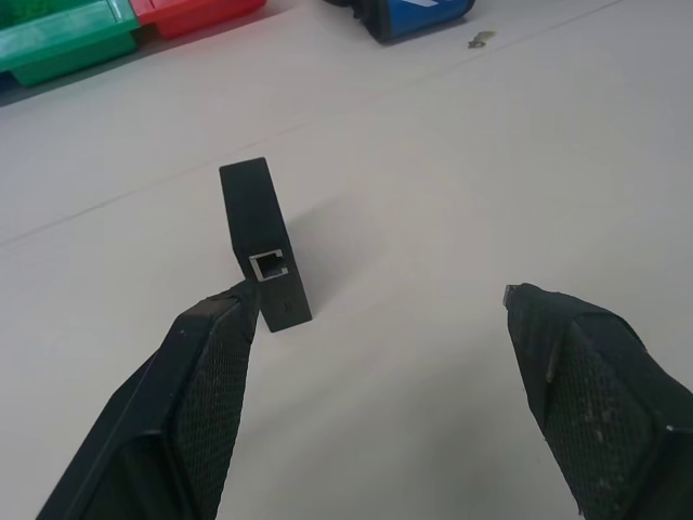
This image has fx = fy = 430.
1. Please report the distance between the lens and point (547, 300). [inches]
3.2 inches
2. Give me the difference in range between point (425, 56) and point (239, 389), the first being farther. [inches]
8.7 inches
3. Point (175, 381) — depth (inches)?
2.5 inches
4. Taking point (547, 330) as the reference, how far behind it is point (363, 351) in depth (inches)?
3.1 inches
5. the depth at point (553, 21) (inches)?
12.3 inches
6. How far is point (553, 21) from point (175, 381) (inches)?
14.4 inches
